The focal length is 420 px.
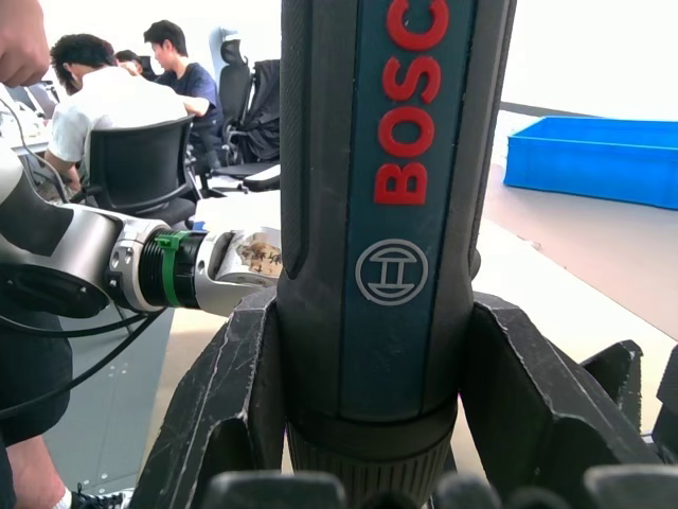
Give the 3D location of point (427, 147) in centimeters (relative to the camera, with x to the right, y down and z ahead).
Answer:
(1.3, -1.5, 6.1)

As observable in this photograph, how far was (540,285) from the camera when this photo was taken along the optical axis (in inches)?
15.50

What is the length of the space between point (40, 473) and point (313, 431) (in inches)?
39.81

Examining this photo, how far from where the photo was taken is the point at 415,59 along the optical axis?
57 mm

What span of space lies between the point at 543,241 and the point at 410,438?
1.520ft

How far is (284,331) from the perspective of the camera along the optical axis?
77 mm

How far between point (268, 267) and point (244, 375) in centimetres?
20.9

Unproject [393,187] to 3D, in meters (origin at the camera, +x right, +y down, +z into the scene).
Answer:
(0.008, -0.010, 0.062)

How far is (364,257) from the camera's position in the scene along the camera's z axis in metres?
0.065

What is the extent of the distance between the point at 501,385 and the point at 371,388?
0.022 meters

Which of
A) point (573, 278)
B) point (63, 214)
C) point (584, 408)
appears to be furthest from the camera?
point (573, 278)

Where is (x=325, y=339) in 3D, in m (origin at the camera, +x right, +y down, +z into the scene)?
(-0.002, 0.015, 0.072)

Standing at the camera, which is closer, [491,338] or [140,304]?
[491,338]

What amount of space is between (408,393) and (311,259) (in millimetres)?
30

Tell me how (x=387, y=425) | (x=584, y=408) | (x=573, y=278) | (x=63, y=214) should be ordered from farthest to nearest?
(x=573, y=278), (x=63, y=214), (x=387, y=425), (x=584, y=408)

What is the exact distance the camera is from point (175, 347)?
1.157 feet

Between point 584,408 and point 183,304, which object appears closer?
point 584,408

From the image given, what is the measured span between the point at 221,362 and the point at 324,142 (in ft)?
0.120

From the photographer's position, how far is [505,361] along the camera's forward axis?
66 mm

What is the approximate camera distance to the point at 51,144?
4.342 feet

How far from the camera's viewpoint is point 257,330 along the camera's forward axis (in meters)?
0.070

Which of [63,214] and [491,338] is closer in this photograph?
[491,338]

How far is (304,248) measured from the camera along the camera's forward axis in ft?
0.223
